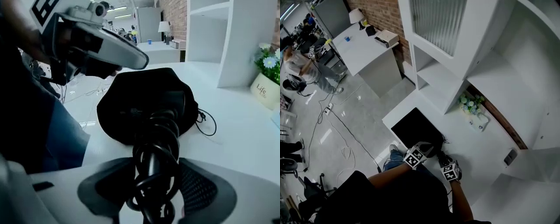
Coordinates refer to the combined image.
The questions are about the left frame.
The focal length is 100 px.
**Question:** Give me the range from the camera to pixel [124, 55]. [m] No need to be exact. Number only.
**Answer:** 0.11

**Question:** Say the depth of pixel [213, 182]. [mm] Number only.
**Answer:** 42

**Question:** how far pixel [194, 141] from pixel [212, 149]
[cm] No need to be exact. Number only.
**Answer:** 4

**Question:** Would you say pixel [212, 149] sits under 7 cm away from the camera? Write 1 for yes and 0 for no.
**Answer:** 0

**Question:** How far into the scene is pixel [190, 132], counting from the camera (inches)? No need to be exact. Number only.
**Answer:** 7

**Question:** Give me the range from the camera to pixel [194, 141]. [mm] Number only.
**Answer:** 160

